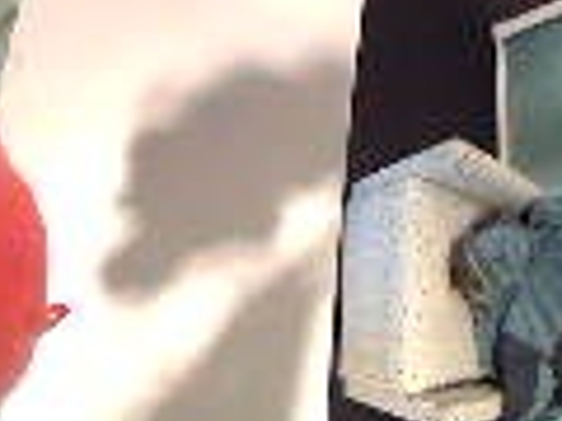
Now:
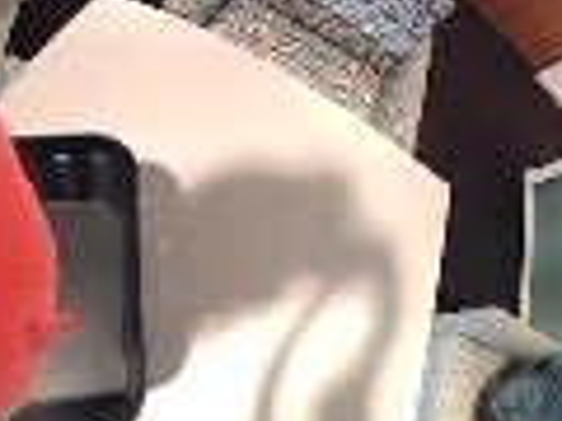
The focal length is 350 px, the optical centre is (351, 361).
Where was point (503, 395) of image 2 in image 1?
[480, 246]
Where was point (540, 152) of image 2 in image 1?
[508, 4]
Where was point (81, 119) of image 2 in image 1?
out of view
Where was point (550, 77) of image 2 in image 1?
out of view
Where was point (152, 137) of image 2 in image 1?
out of view
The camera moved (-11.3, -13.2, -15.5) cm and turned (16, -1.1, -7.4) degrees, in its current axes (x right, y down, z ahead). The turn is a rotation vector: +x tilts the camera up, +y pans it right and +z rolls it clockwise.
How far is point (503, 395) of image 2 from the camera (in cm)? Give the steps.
Match in image 1: (480, 246)
Lens distortion: too large to triangulate
Depth ≈ 118.4 cm
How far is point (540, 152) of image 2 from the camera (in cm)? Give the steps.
Match in image 1: (508, 4)
Lens distortion: too large to triangulate
Depth ≈ 289.0 cm
